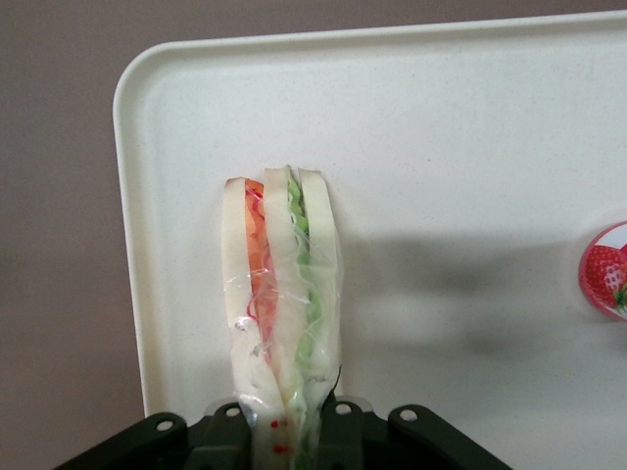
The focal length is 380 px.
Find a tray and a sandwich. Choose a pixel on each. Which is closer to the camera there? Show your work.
Tray: pixel (470, 127), depth ~ 18.2 cm
Sandwich: pixel (280, 294), depth ~ 14.1 cm
Comparison: 14.1 < 18.2
Closer to the camera: sandwich
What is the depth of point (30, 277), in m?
0.219
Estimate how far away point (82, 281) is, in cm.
21.7
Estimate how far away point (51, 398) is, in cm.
22.9
